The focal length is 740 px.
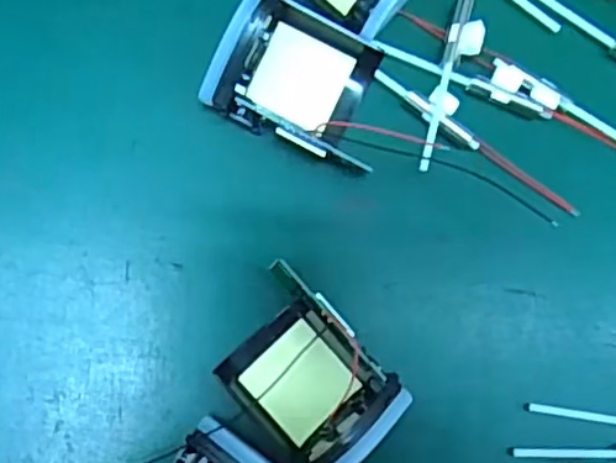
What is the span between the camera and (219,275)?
20.9cm

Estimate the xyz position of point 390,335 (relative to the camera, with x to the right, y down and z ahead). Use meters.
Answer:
(0.024, 0.030, 0.215)

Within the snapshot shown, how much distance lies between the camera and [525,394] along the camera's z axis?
0.708 ft

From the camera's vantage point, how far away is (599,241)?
0.742 feet

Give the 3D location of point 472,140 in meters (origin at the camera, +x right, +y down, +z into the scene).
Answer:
(0.048, -0.027, 0.221)

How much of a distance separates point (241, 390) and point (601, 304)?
111 mm

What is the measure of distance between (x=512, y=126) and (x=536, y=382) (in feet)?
0.25

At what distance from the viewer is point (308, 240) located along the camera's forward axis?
215mm

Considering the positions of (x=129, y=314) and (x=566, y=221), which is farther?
(x=566, y=221)

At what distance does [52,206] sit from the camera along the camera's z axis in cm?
20.7

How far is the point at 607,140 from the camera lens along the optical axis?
231 mm

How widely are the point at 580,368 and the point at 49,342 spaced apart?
15.3cm

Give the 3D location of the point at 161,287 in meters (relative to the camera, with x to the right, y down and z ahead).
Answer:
(-0.041, 0.016, 0.206)

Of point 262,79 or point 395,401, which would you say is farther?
point 262,79

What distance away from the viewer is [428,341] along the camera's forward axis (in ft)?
0.71

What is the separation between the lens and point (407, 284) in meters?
0.22

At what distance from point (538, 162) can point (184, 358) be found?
119 millimetres

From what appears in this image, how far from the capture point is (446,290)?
0.22m

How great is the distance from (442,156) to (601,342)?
0.07 m

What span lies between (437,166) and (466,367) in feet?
0.19
